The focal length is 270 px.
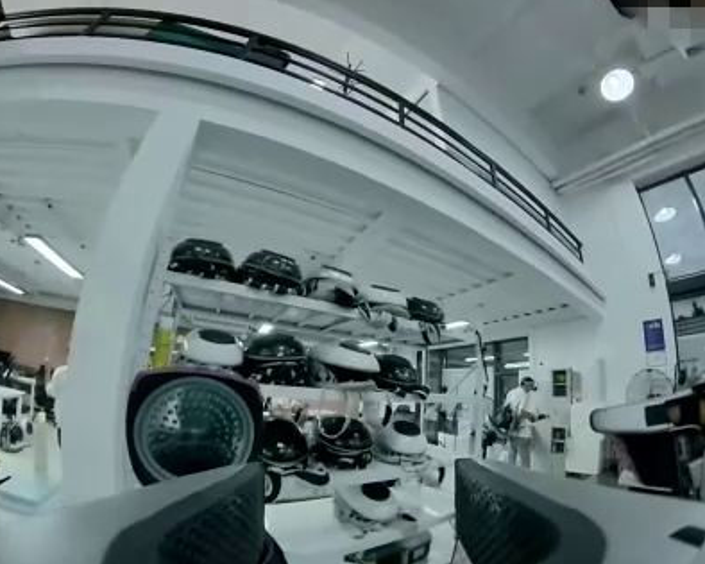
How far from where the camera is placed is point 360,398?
4.130ft

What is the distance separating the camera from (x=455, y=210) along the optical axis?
194.0cm

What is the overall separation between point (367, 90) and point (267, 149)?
4.994 feet

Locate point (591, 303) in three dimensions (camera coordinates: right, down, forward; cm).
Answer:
(353.5, 16.5, 323.0)

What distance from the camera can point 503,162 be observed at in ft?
11.95

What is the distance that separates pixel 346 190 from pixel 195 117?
3.183ft

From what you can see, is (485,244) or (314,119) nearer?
(314,119)

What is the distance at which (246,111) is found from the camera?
4.438ft

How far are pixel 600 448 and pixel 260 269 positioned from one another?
187.34 inches

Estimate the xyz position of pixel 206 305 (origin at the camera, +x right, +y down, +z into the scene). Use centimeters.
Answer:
(-89.6, 11.9, 156.0)

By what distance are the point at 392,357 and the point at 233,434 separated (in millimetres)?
1216

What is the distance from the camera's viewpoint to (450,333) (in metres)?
1.67

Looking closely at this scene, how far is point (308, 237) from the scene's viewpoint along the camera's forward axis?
281.4cm

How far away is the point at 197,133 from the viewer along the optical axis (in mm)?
1255

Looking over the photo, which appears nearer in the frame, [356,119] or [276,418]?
[276,418]

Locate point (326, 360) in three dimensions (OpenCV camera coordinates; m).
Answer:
(-0.133, 0.394, 1.315)

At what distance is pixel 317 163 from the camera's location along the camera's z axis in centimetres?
155.2

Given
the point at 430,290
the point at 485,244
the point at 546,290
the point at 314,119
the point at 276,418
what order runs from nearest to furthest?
the point at 276,418 → the point at 314,119 → the point at 485,244 → the point at 546,290 → the point at 430,290

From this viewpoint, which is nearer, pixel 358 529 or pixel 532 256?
pixel 358 529

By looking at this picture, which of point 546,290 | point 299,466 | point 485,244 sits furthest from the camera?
point 546,290

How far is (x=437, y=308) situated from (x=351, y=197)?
3.715 ft

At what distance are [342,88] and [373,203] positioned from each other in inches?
48.37

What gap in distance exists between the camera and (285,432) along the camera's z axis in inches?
46.92
